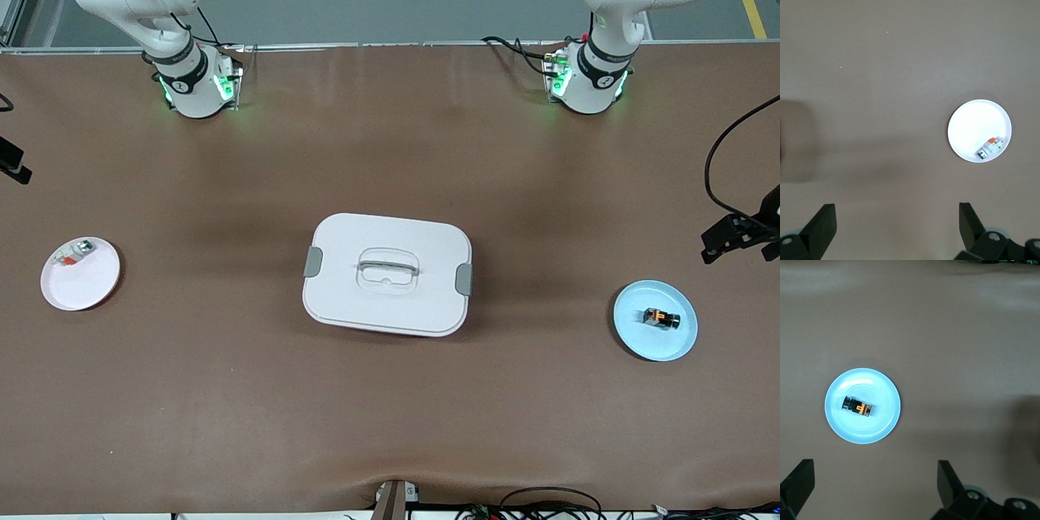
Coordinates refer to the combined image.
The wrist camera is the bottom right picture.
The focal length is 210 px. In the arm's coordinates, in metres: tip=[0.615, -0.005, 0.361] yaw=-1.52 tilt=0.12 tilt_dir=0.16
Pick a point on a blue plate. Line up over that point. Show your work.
Blue plate: at (860, 429)
Going straight down, the gripper lands at: (887, 421)
Gap right in the picture ≈ -0.068 m
Gap up in the picture ≈ -0.019 m
Picture right, in the arm's axes = (cos(yaw), sin(yaw)) = (cos(-1.52), sin(-1.52)) = (0.051, -0.999)
Picture up, in the arm's axes = (-sin(yaw), cos(yaw)) = (0.999, 0.051)
Move = gap right * picture right + gap up * picture up = -0.068 * (0.051, -0.999) + (-0.019) * (0.999, 0.051) = (-0.022, 0.067) m
Goal = tip + move = (0.615, -0.005) + (-0.022, 0.067) = (0.593, 0.062) m
Length of the move = sqrt((-0.022)^2 + 0.067^2) = 0.071 m
Lined up to begin with (within 0.02 m)? 0.071 >= 0.02, so no
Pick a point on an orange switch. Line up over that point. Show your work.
Orange switch: at (858, 406)
Going straight down, the gripper lands at: (887, 421)
Gap right in the picture ≈ -0.066 m
Gap up in the picture ≈ 0.039 m
Picture right, in the arm's axes = (cos(yaw), sin(yaw)) = (cos(-1.52), sin(-1.52)) = (0.051, -0.999)
Picture up, in the arm's axes = (-sin(yaw), cos(yaw)) = (0.999, 0.051)
Move = gap right * picture right + gap up * picture up = -0.066 * (0.051, -0.999) + 0.039 * (0.999, 0.051) = (0.036, 0.068) m
Goal = tip + move = (0.615, -0.005) + (0.036, 0.068) = (0.651, 0.063) m
Length of the move = sqrt(0.036^2 + 0.068^2) = 0.077 m
Lined up to begin with (within 0.02 m)? 0.077 >= 0.02, so no
